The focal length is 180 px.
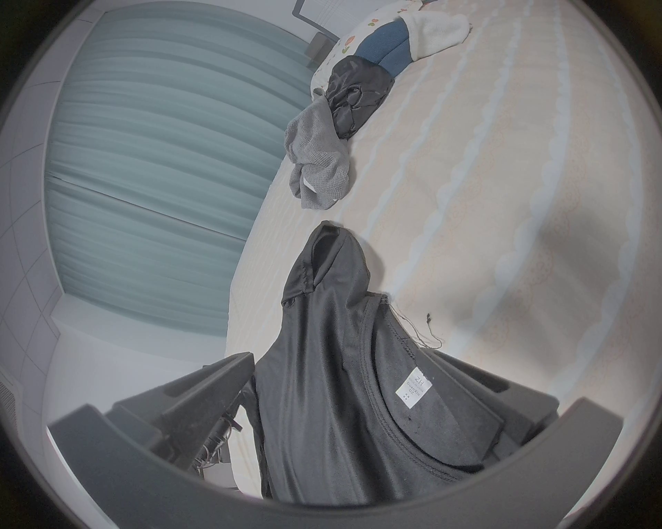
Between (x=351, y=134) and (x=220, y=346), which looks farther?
(x=220, y=346)

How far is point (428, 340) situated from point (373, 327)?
55 mm

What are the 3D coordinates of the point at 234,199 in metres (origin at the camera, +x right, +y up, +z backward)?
(-0.792, 0.539, -1.322)

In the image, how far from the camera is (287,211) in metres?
0.53

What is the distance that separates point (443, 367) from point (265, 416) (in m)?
0.43

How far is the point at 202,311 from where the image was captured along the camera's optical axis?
187.4cm

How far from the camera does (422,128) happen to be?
17.8 centimetres

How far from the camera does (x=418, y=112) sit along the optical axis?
0.19 meters

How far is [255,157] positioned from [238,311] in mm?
1124

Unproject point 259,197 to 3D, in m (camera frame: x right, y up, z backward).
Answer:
(-0.597, 0.563, -1.385)

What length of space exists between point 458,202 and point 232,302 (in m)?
1.26

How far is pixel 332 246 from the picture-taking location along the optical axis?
0.819ft

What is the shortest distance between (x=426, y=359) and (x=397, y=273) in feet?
0.33

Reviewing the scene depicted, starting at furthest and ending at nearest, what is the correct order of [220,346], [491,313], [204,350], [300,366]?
[220,346] → [204,350] → [300,366] → [491,313]

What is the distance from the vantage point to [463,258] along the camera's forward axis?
120 mm

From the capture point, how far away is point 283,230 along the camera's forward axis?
499 mm

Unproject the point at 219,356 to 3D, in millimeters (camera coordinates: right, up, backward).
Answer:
(-1499, -1246, -2023)

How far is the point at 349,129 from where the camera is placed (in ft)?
1.02

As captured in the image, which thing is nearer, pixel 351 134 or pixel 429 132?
pixel 429 132

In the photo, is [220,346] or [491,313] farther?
[220,346]

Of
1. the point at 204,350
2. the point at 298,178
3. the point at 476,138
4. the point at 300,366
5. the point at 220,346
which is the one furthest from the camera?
the point at 220,346

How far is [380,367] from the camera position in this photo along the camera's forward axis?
15.1 cm

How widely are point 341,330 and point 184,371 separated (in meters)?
2.78
